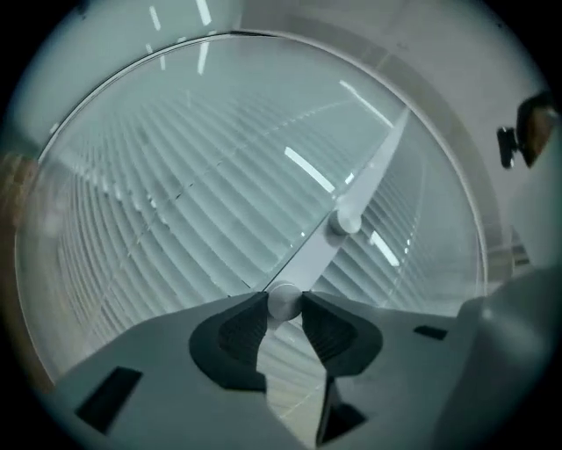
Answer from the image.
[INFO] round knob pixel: (284, 299)
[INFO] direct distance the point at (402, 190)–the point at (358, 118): 10.0 inches
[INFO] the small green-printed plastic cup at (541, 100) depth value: not in this picture
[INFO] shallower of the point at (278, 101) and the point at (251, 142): the point at (251, 142)
